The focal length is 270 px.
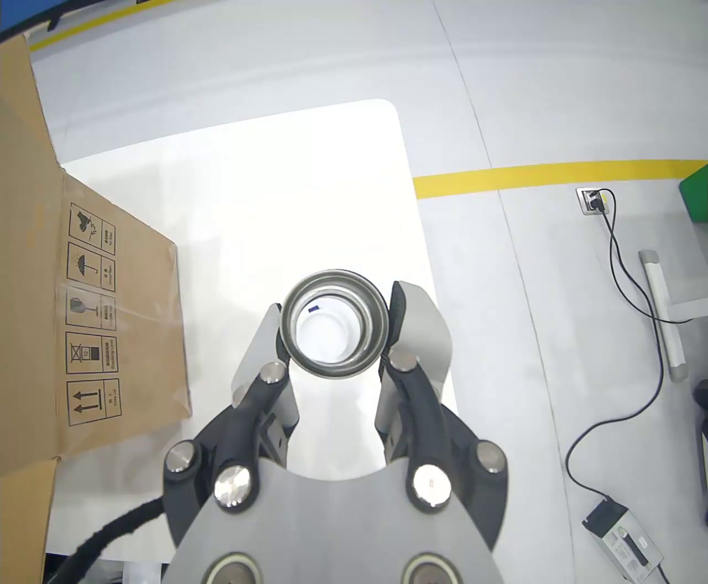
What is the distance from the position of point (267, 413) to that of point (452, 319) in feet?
2.98

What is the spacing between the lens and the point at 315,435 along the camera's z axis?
31.1cm

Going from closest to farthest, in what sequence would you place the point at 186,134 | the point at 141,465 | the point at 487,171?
the point at 141,465
the point at 186,134
the point at 487,171

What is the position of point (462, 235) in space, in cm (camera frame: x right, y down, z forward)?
(42.9, -21.9, 97.3)

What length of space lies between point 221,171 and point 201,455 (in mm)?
409

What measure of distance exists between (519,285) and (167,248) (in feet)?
3.36

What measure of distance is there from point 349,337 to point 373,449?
25.7 cm

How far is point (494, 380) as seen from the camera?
2.788 feet

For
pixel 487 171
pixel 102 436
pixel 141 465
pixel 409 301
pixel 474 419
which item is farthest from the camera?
pixel 487 171

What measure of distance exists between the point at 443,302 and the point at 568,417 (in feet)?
1.73

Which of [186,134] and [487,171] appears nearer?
[186,134]

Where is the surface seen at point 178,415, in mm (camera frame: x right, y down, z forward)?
(-191, 137, 303)

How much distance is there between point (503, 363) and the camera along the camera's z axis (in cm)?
86.1

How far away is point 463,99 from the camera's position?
113.6 centimetres

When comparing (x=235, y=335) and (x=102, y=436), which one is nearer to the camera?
(x=102, y=436)

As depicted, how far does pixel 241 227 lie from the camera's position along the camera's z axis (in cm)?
36.4

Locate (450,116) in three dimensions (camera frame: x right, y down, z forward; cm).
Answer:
(45.8, -78.6, 111.5)

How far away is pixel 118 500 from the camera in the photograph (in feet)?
1.01

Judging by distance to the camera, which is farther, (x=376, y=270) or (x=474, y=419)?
(x=474, y=419)

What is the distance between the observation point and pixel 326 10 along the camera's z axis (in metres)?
1.31

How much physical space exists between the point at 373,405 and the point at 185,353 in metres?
0.24

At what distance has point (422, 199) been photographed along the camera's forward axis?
101.5cm

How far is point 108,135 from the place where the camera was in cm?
120.9
